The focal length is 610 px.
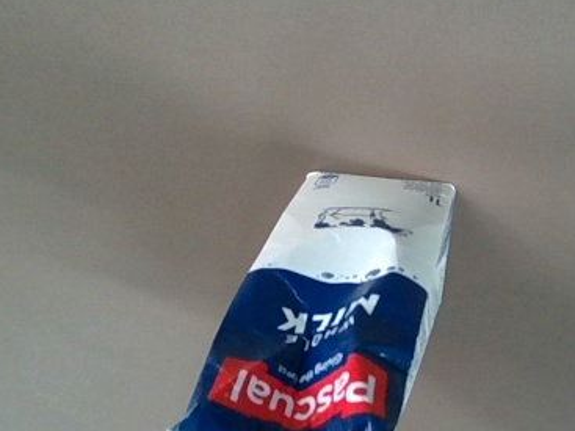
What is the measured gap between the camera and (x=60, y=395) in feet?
1.399

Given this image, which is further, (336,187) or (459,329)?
(459,329)

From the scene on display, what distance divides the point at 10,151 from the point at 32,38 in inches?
2.60

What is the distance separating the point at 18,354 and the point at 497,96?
344 millimetres

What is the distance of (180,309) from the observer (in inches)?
14.49

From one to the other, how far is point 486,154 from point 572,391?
0.489 ft

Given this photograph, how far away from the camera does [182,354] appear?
383 millimetres

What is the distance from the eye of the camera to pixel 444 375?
0.338 meters

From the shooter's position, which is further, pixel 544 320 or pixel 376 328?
pixel 544 320

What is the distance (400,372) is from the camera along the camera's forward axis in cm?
16.4

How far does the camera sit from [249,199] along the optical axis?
0.326 m

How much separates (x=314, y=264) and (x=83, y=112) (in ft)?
0.578

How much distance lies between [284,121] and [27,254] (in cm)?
18.5

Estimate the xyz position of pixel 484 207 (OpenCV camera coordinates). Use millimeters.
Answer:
(98, -4, 292)

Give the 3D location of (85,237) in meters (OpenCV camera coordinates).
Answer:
(-0.114, 0.013, 0.364)

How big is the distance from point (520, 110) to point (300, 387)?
173 mm

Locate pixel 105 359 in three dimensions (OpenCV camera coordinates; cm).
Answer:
(-11.6, 9.3, 40.1)

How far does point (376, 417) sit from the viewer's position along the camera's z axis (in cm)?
14.2

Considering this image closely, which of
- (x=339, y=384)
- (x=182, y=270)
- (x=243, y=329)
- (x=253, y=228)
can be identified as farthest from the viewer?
(x=182, y=270)

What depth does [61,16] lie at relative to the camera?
31.2cm

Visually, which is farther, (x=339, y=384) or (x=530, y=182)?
(x=530, y=182)

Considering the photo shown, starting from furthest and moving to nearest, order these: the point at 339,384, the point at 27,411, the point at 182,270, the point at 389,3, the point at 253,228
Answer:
the point at 27,411 → the point at 182,270 → the point at 253,228 → the point at 389,3 → the point at 339,384

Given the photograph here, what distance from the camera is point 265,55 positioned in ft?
0.958
